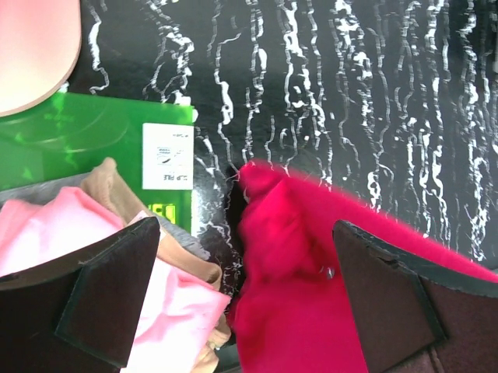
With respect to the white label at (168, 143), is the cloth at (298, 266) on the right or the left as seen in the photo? right
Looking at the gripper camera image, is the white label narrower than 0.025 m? No
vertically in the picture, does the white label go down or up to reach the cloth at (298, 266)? down
